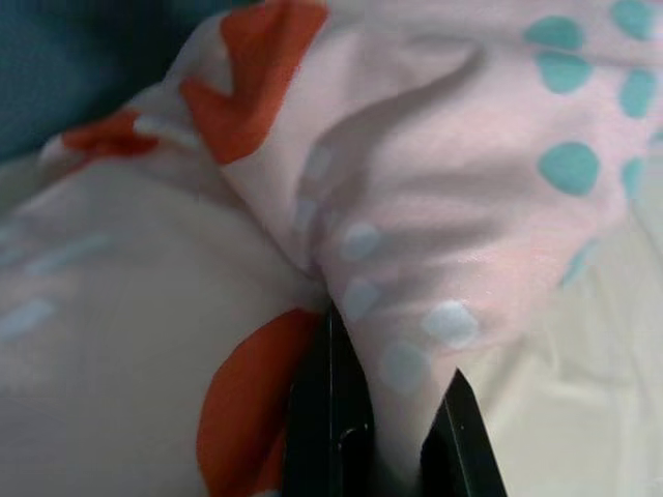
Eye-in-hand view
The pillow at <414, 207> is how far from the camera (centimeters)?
Measured from the camera, the pillow at <414, 207> is 7.4 cm away.

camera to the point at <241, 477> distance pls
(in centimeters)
Looking through the camera, the point at <241, 477> is about 7.6 cm away.

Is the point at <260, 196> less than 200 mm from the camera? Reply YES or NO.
YES

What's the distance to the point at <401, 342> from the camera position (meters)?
The depth of the point at <401, 342> is 0.064 m.

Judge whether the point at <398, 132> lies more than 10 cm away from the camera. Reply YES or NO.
NO

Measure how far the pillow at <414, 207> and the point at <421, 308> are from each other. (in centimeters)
The 3D distance between the pillow at <414, 207> and the point at <421, 308> comes to 1.9 cm.

